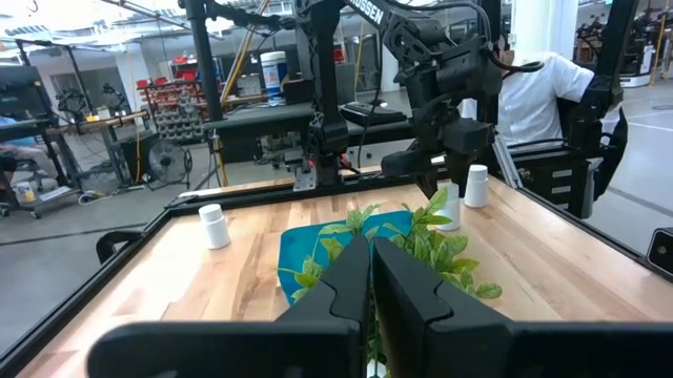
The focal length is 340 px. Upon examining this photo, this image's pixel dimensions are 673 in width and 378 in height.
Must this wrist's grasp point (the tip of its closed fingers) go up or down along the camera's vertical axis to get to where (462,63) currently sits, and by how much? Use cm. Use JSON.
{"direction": "up", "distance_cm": 17.8}

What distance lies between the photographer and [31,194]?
326.7 centimetres

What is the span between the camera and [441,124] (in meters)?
0.463

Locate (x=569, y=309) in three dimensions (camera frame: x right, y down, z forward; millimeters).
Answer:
(252, 128, 369)

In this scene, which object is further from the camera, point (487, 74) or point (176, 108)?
point (176, 108)

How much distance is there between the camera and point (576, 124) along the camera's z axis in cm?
81.9

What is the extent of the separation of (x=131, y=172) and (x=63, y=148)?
644 millimetres

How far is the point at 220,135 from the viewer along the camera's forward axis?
3.835 feet

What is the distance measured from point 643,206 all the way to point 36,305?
376.7cm

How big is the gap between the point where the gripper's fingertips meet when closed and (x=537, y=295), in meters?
0.376

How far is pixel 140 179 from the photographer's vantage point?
142.36 inches

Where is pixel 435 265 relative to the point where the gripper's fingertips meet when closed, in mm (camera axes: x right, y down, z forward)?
(61, 35, 142)

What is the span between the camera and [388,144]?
1147 mm

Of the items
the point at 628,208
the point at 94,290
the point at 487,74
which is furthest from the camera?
the point at 628,208

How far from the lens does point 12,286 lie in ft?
7.018

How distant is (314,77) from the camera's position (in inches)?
25.83

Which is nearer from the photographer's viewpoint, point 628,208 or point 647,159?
point 628,208

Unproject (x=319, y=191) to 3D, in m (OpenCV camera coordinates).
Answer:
(-0.047, -0.002, 0.787)

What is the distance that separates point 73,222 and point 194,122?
1.484 m

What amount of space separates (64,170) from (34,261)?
1.530m

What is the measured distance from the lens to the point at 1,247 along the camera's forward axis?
268.0cm

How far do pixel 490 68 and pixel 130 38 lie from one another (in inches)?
183.58

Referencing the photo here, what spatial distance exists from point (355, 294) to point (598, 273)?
0.482 m

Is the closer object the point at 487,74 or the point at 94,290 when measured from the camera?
the point at 487,74

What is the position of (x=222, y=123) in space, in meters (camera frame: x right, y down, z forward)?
(-0.399, -0.235, 1.156)

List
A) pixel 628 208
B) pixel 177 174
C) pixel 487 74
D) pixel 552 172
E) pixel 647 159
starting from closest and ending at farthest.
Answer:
1. pixel 487 74
2. pixel 552 172
3. pixel 628 208
4. pixel 647 159
5. pixel 177 174

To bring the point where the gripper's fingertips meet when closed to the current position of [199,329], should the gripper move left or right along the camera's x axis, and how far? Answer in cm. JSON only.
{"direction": "left", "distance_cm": 2.5}
